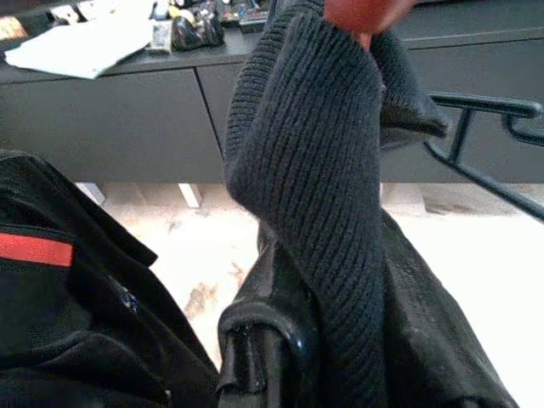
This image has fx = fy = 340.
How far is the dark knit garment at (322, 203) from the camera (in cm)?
6.0
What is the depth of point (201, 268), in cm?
107.7
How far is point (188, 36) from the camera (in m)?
0.73
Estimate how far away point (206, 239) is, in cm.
116.3
